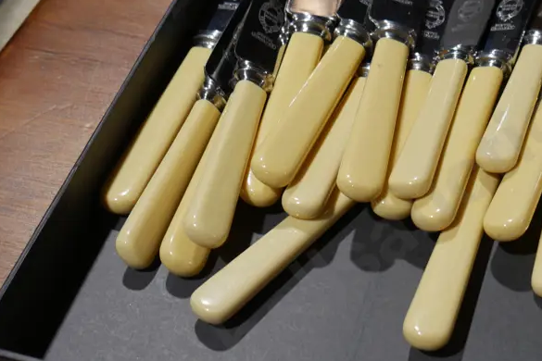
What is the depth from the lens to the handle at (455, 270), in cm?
47.1
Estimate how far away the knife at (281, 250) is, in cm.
48.4
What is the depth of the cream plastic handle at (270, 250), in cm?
48.4
